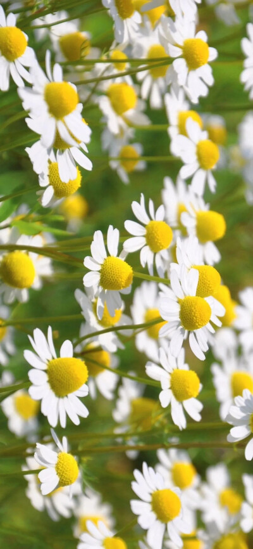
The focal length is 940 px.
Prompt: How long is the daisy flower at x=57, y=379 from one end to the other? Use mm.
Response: About 22 millimetres, I think.

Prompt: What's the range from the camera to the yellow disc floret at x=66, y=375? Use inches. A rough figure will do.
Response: Approximately 8 inches.

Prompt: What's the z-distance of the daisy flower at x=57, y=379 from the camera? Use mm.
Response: Close to 199 millimetres.

